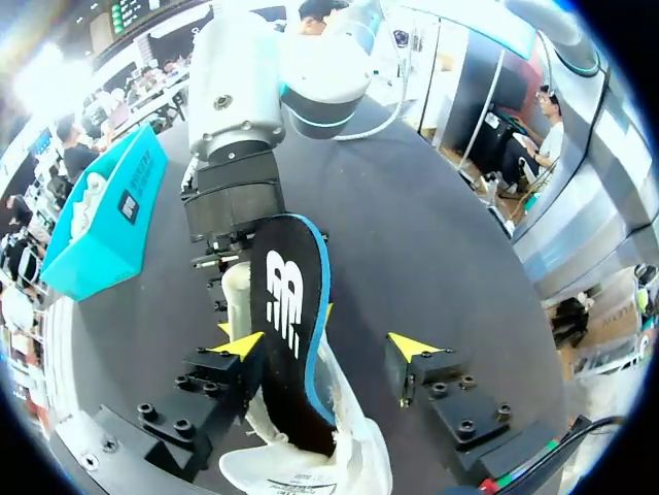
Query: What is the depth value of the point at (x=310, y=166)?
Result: About 38.5 centimetres from the camera.
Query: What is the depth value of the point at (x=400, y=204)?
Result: About 33.3 centimetres from the camera.
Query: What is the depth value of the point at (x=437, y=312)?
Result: About 24.5 centimetres from the camera.
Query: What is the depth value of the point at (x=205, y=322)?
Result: About 24.6 centimetres from the camera.
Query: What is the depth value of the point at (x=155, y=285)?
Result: About 27.1 centimetres from the camera.
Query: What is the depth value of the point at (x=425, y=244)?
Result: About 29.5 centimetres from the camera.
